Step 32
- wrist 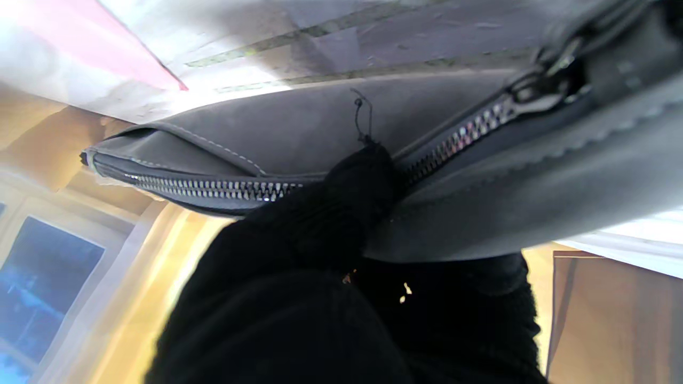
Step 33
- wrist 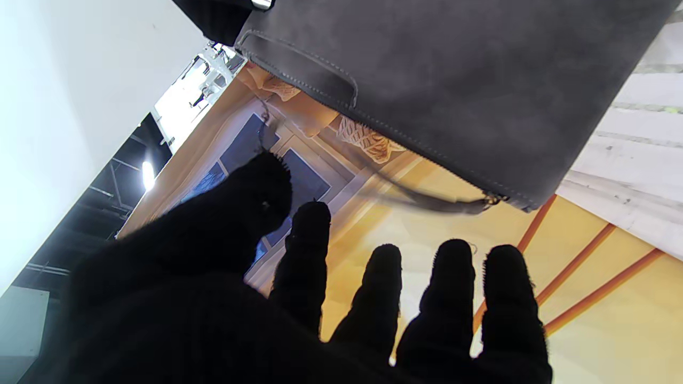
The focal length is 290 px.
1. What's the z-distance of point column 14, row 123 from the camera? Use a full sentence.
The distance from the camera to point column 14, row 123 is 85.6 centimetres.
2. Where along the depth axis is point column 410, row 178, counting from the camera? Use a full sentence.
The range from the camera to point column 410, row 178 is 63.1 centimetres.
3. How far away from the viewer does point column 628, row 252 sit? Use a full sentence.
The distance between the lens and point column 628, row 252 is 43.5 centimetres.
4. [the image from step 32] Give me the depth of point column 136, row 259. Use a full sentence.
The distance between the lens and point column 136, row 259 is 52.4 centimetres.
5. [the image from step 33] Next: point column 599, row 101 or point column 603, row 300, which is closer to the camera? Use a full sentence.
Of point column 599, row 101 and point column 603, row 300, nearest the camera position is point column 599, row 101.
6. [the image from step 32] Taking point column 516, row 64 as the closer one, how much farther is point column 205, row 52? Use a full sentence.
Point column 205, row 52 is farther from the camera than point column 516, row 64 by 9.3 centimetres.
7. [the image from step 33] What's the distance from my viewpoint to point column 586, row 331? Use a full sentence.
The depth of point column 586, row 331 is 40.0 centimetres.
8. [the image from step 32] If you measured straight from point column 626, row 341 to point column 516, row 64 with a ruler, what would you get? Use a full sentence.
Point column 626, row 341 and point column 516, row 64 are 50.3 centimetres apart.
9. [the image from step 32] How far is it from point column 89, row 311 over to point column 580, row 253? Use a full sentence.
Going straight from point column 89, row 311 to point column 580, row 253 covers 84.4 centimetres.
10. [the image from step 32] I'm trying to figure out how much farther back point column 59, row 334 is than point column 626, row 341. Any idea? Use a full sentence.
Relative to point column 626, row 341, point column 59, row 334 is further back by 9.1 centimetres.
